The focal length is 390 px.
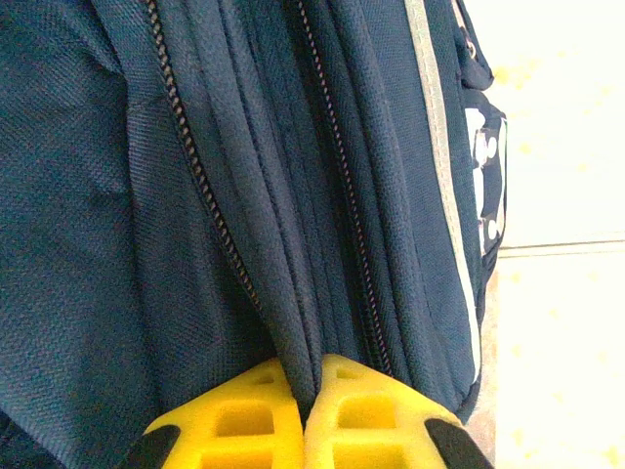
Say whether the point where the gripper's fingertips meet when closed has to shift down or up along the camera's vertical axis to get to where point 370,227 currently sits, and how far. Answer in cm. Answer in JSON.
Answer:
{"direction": "up", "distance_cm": 3.7}

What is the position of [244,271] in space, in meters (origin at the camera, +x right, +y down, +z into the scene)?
(-0.012, 0.007, 0.075)

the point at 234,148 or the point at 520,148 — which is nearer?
the point at 234,148

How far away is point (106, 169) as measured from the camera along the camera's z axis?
3.00 inches

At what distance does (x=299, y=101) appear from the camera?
3.21 inches

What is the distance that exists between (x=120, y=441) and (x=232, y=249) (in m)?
0.047

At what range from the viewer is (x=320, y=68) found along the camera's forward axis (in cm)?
7.8

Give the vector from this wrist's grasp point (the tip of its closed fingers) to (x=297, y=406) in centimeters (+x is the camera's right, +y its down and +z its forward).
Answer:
(-0.3, -0.4, -2.5)

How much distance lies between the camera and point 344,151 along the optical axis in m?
0.083

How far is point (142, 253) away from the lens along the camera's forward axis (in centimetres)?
8.0

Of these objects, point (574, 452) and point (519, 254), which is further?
point (519, 254)

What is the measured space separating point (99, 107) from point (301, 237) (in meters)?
0.047

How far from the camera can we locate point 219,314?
0.255 ft

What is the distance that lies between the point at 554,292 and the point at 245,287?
0.794m

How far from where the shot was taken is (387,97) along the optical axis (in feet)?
0.286

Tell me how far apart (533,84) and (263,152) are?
502mm

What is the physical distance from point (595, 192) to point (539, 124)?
0.188m

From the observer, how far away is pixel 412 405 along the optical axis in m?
0.067

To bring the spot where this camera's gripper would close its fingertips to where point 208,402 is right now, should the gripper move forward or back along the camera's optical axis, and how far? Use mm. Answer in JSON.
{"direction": "back", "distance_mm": 23}

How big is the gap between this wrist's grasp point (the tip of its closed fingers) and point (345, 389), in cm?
2.2

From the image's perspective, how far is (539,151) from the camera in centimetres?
54.8

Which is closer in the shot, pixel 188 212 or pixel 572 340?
pixel 188 212

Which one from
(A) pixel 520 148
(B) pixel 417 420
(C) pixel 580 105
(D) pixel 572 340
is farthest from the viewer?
(D) pixel 572 340

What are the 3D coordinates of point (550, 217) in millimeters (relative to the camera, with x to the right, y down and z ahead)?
(433, -32, 681)

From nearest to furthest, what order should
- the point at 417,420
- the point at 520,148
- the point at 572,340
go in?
1. the point at 417,420
2. the point at 520,148
3. the point at 572,340

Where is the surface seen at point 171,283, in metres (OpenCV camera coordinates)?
(-0.028, 0.010, 0.079)
